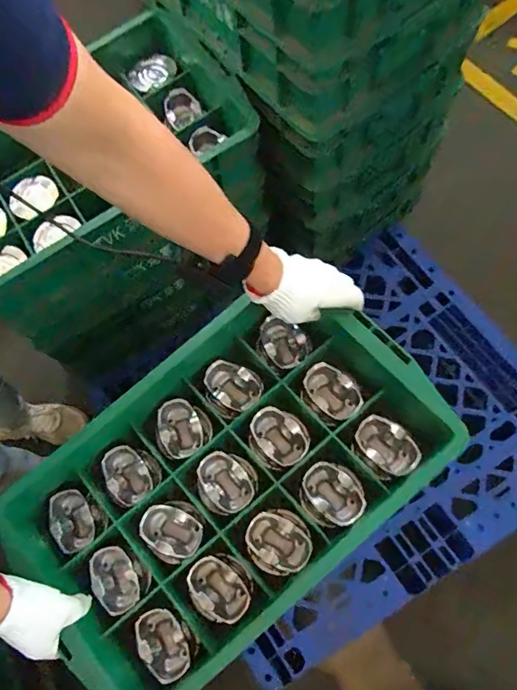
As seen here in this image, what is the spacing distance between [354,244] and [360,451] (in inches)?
23.67

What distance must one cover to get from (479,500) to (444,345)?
32.4 cm

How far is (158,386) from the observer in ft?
1.898

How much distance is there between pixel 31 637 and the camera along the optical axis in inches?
15.46

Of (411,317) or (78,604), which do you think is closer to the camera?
(78,604)

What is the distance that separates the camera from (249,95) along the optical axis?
752mm

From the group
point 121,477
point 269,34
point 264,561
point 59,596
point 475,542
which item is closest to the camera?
point 59,596

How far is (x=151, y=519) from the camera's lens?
524 mm

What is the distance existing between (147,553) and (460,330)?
2.554 ft

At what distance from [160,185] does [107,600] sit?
1.512 ft

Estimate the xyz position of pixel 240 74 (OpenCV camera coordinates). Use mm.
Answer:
(-30, -385, 742)

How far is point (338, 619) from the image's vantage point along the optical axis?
2.386 ft

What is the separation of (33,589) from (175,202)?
0.412 metres

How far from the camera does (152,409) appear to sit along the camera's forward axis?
1.888 feet

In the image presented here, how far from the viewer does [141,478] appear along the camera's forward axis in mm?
561

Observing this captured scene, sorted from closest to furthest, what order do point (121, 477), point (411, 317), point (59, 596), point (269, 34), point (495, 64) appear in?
point (59, 596), point (121, 477), point (269, 34), point (411, 317), point (495, 64)

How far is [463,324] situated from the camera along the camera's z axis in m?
0.960

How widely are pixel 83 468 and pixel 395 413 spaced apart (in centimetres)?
41.0

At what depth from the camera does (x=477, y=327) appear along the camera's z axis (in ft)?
3.158

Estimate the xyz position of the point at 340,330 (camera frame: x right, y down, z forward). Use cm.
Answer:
(10.2, -0.8, 56.3)

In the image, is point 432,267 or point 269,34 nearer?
point 269,34

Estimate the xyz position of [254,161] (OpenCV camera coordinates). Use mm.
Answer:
(-10, -297, 829)

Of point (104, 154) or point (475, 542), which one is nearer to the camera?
point (104, 154)
